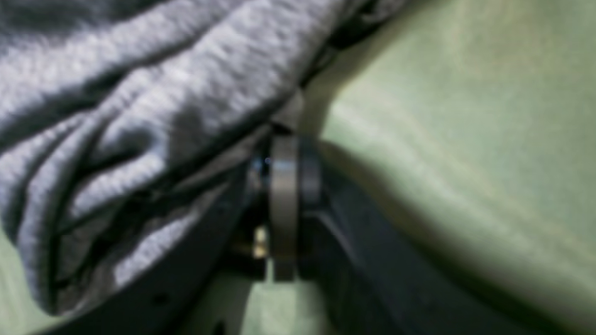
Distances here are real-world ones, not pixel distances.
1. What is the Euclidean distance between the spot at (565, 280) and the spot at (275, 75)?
3.7 in
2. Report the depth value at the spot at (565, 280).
3.1 in
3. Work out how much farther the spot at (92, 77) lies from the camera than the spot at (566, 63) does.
1.4 in
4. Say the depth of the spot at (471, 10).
4.1 in
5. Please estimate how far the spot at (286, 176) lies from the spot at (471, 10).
2.9 in
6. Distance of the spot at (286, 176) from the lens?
3.6 in
